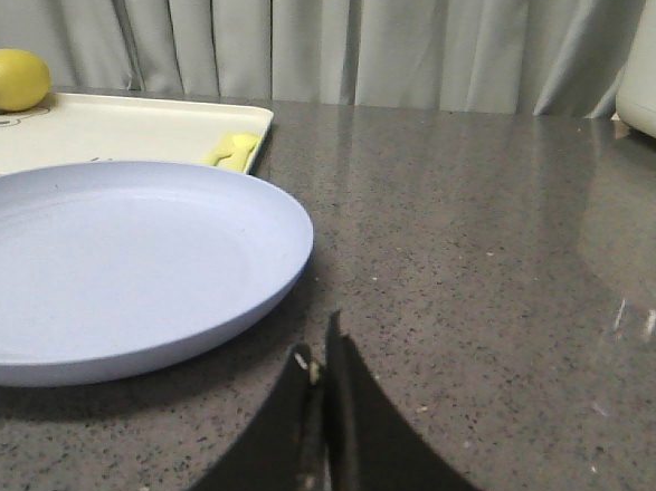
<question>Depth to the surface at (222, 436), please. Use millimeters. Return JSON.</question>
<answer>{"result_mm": 213}</answer>
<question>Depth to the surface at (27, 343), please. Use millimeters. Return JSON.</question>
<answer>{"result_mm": 252}</answer>
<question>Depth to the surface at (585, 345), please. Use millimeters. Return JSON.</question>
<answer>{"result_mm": 281}</answer>
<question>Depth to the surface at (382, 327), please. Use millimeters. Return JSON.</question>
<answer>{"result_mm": 283}</answer>
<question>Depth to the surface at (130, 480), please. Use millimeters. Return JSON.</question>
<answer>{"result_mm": 193}</answer>
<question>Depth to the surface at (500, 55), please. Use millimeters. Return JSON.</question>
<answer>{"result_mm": 680}</answer>
